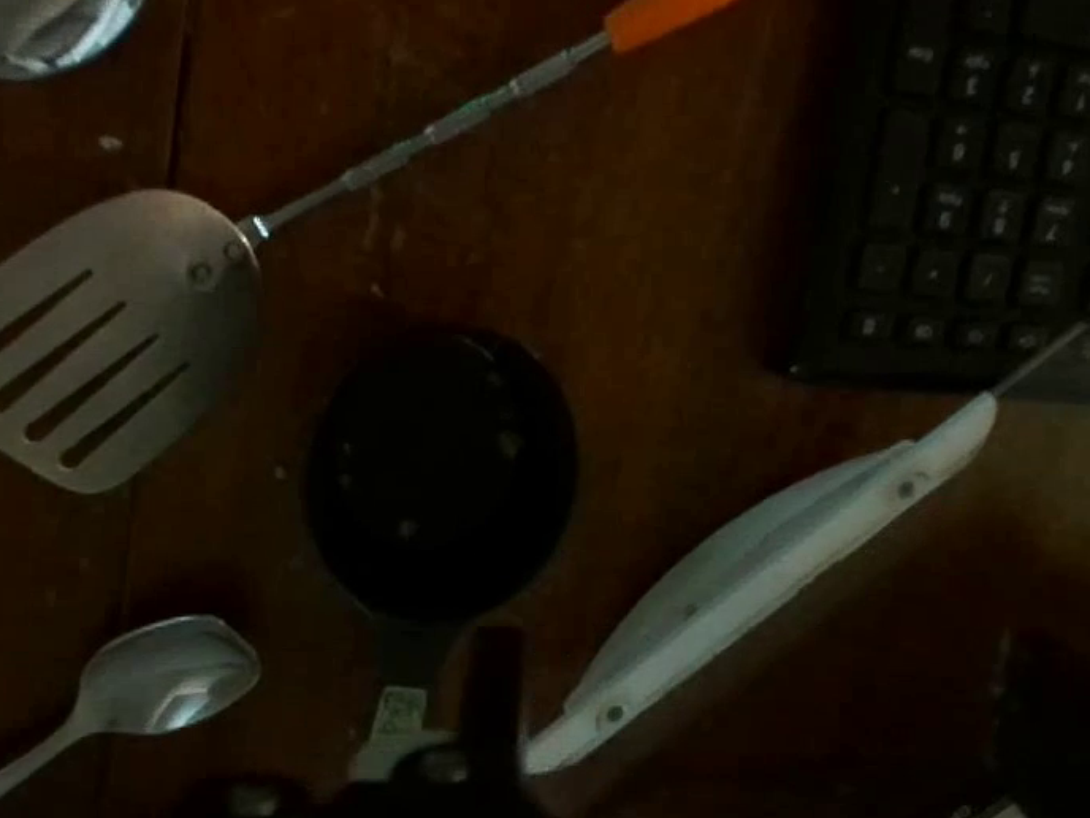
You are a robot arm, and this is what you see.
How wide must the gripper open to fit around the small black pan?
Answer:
8.6 centimetres
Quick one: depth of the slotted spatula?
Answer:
32.6 centimetres
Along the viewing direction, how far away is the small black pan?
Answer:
37.1 centimetres
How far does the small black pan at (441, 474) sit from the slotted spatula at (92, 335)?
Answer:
11.0 centimetres
